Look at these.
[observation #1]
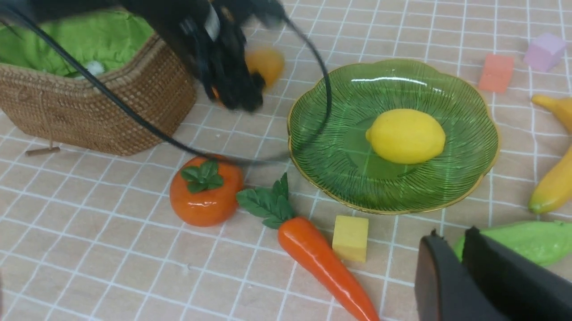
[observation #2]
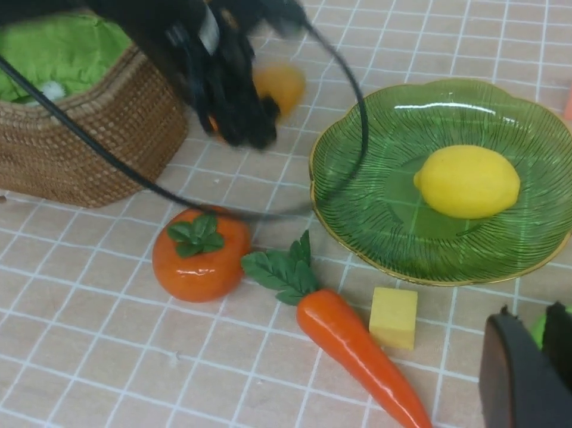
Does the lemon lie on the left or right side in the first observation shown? Right
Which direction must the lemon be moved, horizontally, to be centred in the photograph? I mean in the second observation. Left
